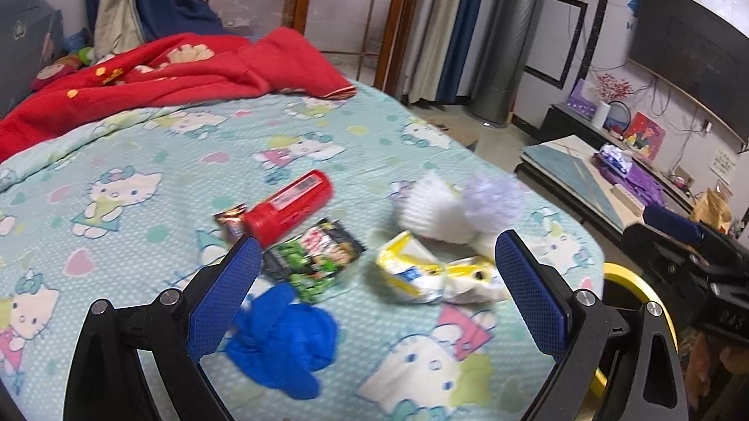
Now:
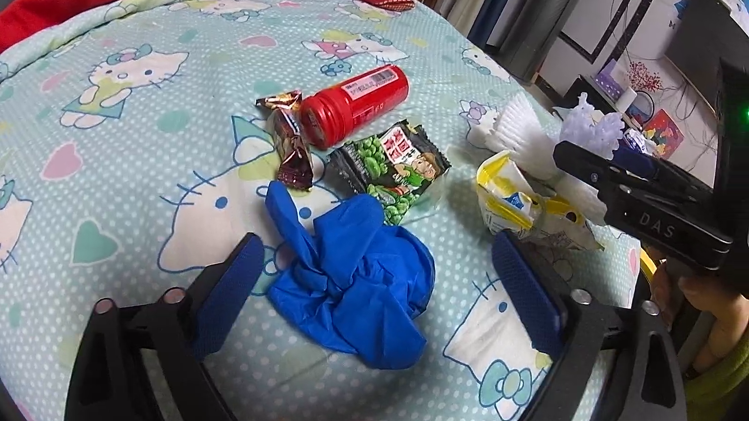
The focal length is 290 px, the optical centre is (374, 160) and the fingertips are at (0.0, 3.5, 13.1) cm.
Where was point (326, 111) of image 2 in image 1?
[258, 223]
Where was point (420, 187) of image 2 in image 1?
[334, 271]
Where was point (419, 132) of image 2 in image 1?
[336, 226]
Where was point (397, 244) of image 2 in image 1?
[301, 316]
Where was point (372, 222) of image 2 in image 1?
[281, 303]
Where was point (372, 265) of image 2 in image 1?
[281, 331]
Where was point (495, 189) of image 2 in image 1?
[396, 265]
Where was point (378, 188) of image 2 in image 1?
[301, 276]
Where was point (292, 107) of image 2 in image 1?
[240, 218]
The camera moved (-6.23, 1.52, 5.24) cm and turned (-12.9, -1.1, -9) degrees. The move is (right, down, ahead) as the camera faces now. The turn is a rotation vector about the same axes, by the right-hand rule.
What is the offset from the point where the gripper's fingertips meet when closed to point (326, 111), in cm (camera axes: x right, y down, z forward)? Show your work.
In image 1: (258, 223)
Lens distortion: too large to triangulate
Depth ≈ 16.7 cm
Right of the camera = (x - centre x) · depth / focal length = (326 - 374) · 16.7 / 290 = -2.8 cm
Down from the camera = (y - centre y) · depth / focal length = (111 - 160) · 16.7 / 290 = -2.8 cm
Offset = (right, down, depth) - fingertips = (-2.8, -2.8, 16.7) - (0.0, 3.5, 13.1) = (-2.8, -6.3, 3.6) cm
Would closing now pinch that exact spot? no
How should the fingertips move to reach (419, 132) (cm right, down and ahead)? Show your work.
In image 1: (336, 226)
Lens distortion: small
With the camera's turn undone = (336, 226) rotated by (12.9, 1.1, 9) degrees = (338, 154)
Parallax in x = 338 - 419 = -81 px
Pixels from centre = 338 - 374 = -36 px
Depth = (focal length · move right - pixels from centre · move ahead) / parallax = (290 · (-6.23) - (-36) · 5.24) / (-81) = (-1806.7 - (-188.64)) / (-81) = -1618.06 / (-81) = 20.0 cm
Right of the camera = (x - centre x) · depth / focal length = (419 - 374) · 20.0 / 290 = 3.1 cm
Down from the camera = (y - centre y) · depth / focal length = (132 - 160) · 20.0 / 290 = -1.9 cm
Offset = (right, down, depth) - fingertips = (3.1, -1.9, 20.0) - (0.0, 3.5, 13.1) = (3.1, -5.4, 6.9) cm
Would closing now pinch that exact spot? no
